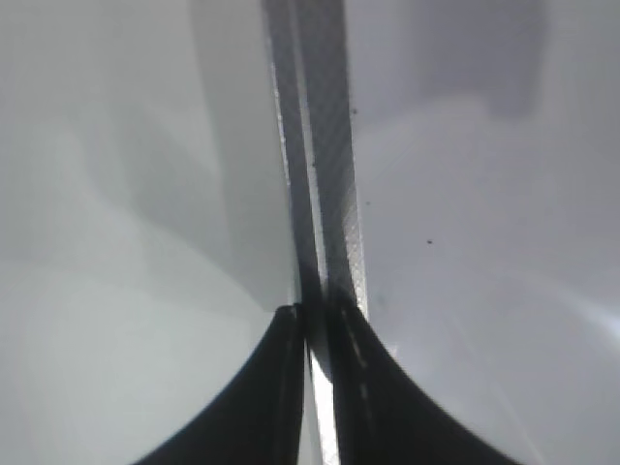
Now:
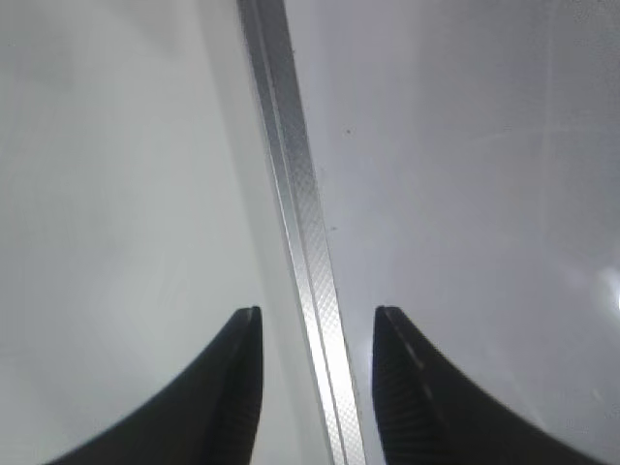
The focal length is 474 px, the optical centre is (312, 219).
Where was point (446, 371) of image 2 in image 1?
on the gripper
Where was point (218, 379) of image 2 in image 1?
on the gripper
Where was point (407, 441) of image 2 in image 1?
on the gripper
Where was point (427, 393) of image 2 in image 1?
on the gripper
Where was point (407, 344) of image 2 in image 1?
on the gripper
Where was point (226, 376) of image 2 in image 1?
on the gripper
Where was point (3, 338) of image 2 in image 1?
out of view
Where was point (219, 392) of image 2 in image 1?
on the gripper
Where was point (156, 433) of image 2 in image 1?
on the gripper
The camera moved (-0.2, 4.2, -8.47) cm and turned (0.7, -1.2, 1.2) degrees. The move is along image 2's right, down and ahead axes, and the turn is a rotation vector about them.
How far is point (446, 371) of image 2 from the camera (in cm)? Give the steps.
Same point in image 1: it moves with the camera, so can't triangulate
Estimated depth ≈ 8.9 cm
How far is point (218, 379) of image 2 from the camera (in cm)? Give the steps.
Same point in image 1: it moves with the camera, so can't triangulate
Estimated depth ≈ 8.2 cm
